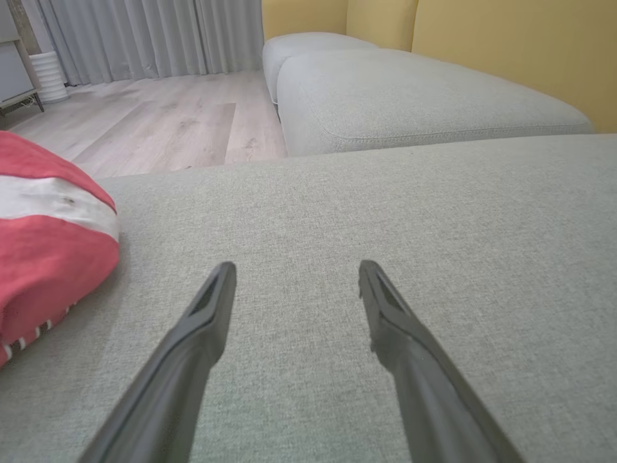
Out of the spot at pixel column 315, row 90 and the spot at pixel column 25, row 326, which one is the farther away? spot at pixel column 315, row 90
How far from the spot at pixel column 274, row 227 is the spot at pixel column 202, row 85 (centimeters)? 291.0
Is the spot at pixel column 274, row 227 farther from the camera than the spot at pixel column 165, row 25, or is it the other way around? spot at pixel column 165, row 25
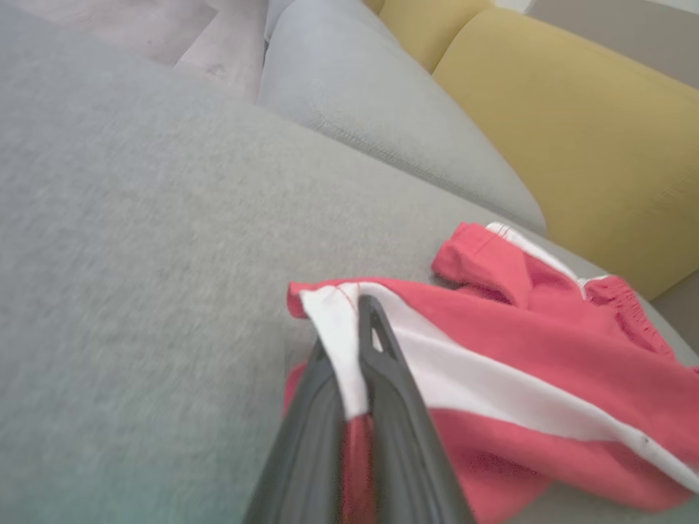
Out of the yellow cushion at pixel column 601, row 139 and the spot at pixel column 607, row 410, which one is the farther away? yellow cushion at pixel column 601, row 139
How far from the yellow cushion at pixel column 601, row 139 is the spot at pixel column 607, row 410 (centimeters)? 76.3
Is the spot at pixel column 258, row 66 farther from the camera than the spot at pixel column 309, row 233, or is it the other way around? spot at pixel column 258, row 66
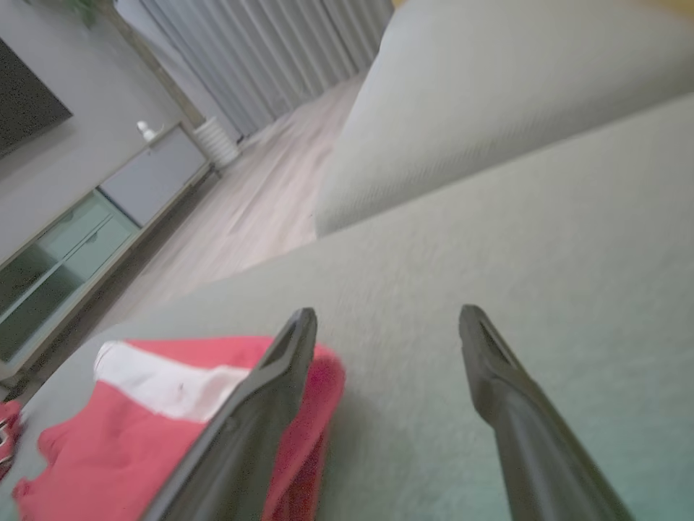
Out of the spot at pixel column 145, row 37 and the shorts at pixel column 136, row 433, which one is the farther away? spot at pixel column 145, row 37
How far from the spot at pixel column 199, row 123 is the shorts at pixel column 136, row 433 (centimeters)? 350.0
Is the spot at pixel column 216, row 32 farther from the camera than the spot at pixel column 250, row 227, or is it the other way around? spot at pixel column 216, row 32
